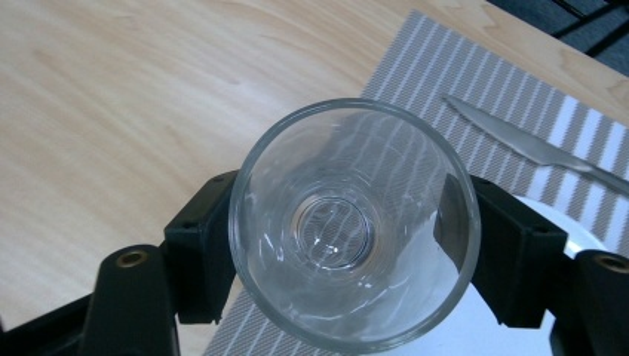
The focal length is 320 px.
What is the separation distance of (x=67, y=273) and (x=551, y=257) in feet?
0.85

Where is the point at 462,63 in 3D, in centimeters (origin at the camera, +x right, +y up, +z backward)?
(12.6, 9.7, -27.2)

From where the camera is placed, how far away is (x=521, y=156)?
0.839 ft

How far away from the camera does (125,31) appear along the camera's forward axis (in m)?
0.25

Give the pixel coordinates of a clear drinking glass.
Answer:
[355,223]

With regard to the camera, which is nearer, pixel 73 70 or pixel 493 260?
pixel 493 260

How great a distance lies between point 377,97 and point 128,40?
201 millimetres

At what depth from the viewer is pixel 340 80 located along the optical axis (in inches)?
10.19

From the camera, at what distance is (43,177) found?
0.729ft

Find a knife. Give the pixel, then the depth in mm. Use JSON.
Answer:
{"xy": [519, 140], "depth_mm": 256}

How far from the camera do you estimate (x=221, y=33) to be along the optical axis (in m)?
0.26

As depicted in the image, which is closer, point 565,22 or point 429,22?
point 429,22

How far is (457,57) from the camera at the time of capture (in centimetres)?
27.3

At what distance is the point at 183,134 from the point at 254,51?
87 mm

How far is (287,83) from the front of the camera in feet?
0.83

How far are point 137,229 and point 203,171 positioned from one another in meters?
0.06

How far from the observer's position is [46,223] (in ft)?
0.71

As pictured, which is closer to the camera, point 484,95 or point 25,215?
point 25,215

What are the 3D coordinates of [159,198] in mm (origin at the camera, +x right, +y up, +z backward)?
(-108, -14, -226)
